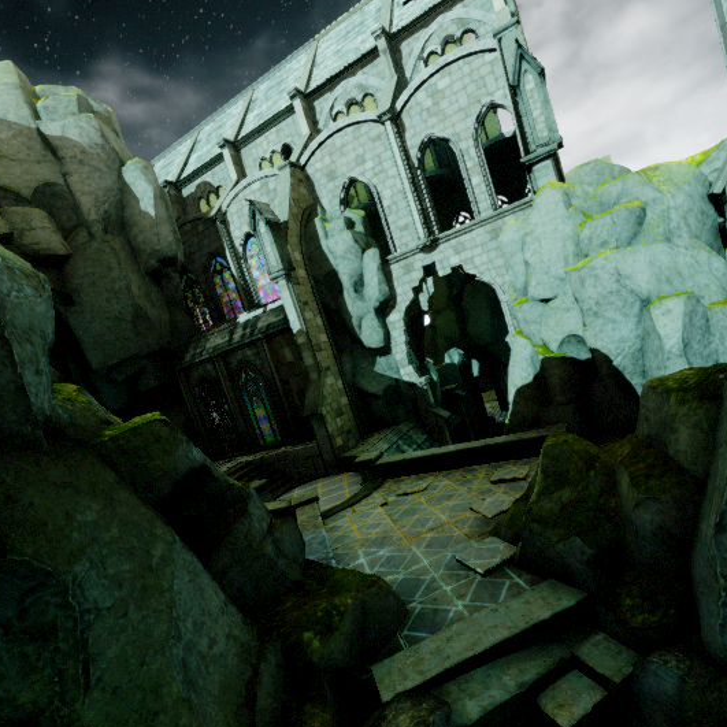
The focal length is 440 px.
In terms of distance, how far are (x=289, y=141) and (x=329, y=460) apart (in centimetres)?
2019

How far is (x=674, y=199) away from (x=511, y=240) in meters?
4.95

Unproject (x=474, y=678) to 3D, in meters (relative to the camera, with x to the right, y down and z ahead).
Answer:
(1.66, 4.69, 6.24)

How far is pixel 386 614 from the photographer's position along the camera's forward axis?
7.68 metres

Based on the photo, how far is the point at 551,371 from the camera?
14527mm

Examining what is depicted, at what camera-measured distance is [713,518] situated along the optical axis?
470 cm

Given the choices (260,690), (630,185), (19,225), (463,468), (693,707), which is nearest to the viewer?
(693,707)

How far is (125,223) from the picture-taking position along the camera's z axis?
24722 millimetres

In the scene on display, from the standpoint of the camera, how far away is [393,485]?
1594cm

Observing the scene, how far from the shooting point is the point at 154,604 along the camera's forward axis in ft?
16.8

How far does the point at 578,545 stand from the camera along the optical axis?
6811mm

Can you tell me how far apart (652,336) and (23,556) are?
13276 millimetres

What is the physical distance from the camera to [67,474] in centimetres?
549

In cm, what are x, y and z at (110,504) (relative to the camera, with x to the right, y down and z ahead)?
(-322, 181, 565)

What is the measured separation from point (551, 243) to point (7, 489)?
48.2 feet

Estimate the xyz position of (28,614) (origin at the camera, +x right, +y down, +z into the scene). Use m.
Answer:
(-3.23, 2.42, 4.24)

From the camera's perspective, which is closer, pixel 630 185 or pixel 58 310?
pixel 630 185

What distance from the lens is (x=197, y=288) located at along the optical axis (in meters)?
46.9

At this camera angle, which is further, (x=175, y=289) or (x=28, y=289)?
(x=175, y=289)

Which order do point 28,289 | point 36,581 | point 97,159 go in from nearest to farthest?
point 36,581 → point 28,289 → point 97,159

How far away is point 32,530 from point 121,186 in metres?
25.0

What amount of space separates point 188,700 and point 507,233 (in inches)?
603

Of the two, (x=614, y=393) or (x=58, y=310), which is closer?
(x=614, y=393)
